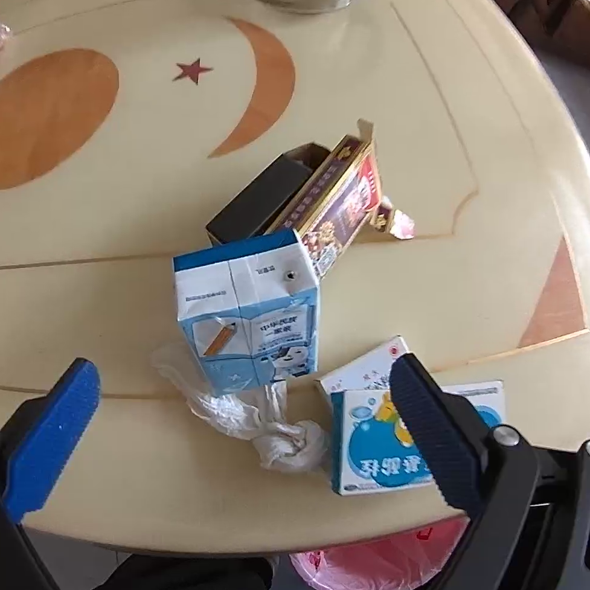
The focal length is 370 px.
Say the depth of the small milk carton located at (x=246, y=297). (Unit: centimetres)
Roughly 16.0 cm.

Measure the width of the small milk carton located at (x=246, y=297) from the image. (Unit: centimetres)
6.2 cm or so.

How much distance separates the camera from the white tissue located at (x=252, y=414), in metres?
Roughly 0.214 m from the viewpoint.

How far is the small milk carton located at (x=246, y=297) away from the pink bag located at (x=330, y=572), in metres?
0.469 m

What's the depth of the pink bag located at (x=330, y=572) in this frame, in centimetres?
36.2 cm, roughly.

